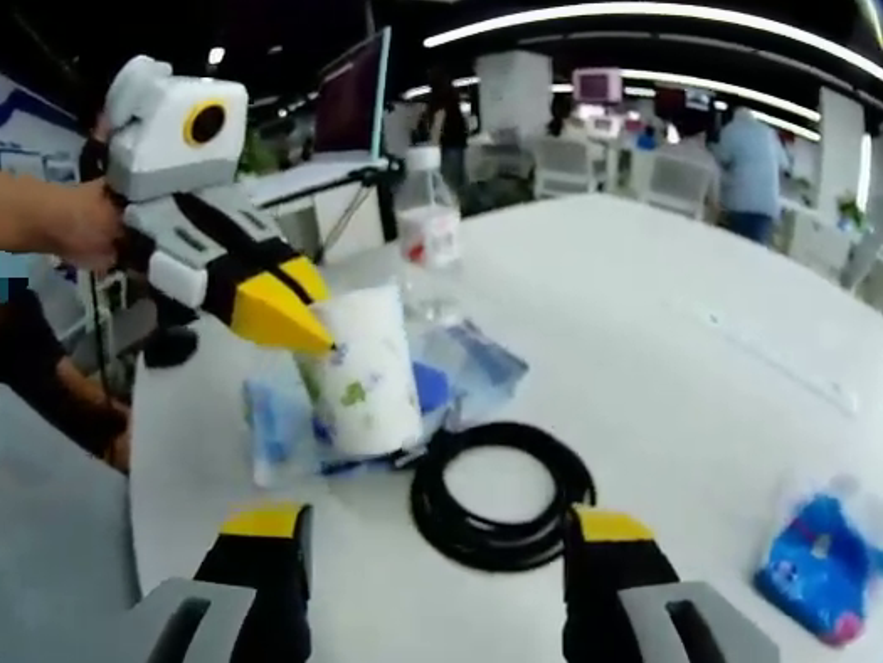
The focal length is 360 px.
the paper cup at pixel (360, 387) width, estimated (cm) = 5
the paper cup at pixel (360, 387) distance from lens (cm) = 16
